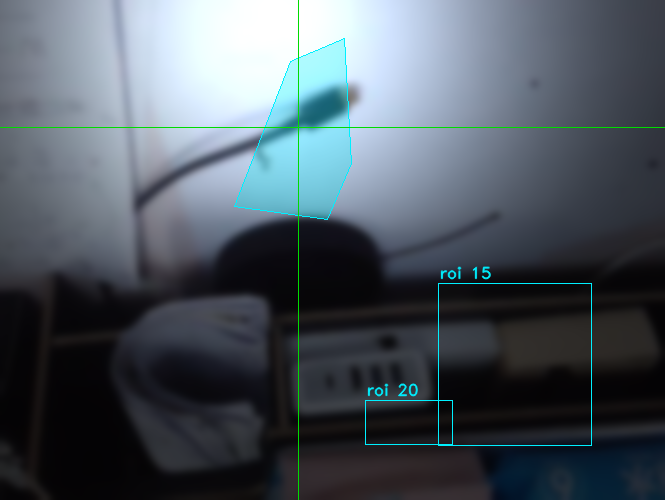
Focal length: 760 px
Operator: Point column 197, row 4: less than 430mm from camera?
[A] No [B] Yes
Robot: [B] Yes
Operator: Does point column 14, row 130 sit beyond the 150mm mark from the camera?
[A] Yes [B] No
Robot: [A] Yes
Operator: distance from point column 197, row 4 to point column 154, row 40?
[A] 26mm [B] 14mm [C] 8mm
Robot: [A] 26mm
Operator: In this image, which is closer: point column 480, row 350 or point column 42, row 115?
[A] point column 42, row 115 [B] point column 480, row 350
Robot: [A] point column 42, row 115
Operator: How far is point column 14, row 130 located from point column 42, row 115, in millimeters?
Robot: 17mm
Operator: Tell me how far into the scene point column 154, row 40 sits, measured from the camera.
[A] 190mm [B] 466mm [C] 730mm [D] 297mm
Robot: [D] 297mm
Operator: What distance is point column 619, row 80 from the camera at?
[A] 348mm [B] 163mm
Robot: [A] 348mm
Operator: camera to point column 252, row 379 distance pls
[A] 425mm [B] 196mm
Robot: [A] 425mm
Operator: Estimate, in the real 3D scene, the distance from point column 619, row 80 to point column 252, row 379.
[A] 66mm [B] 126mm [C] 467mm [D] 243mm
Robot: [D] 243mm
